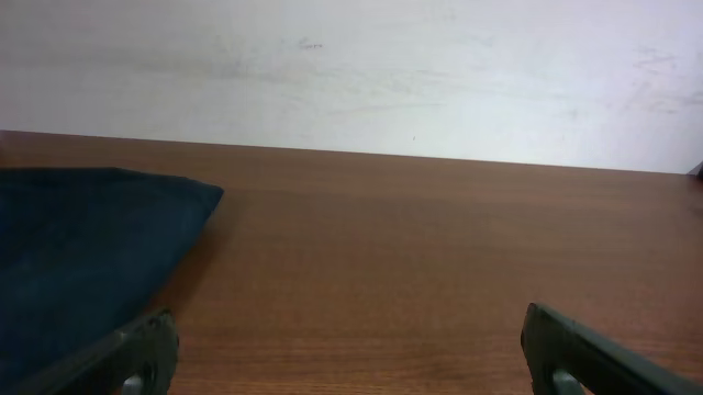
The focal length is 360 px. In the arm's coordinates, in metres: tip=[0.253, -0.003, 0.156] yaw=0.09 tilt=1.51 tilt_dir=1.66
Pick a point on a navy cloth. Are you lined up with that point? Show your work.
Navy cloth: pixel (69, 281)
Spot straight below the gripper: below the image
Error right in the image: about -0.197 m
Error up in the image: about 0.126 m
Image right, in the arm's axes = (cos(yaw), sin(yaw)) = (cos(0.09), sin(0.09)) = (0.996, 0.090)
Image up, in the arm's axes = (-sin(yaw), cos(yaw)) = (-0.090, 0.996)
Move = error right * image right + error up * image up = -0.197 * (0.996, 0.090) + 0.126 * (-0.090, 0.996) = (-0.208, 0.108) m
Target = tip + move = (0.253, -0.003) + (-0.208, 0.108) = (0.045, 0.105) m
Distance to move = sqrt((-0.208)^2 + 0.108^2) = 0.234 m
Lined up (within 0.02 m)? 0.234 >= 0.02, so no
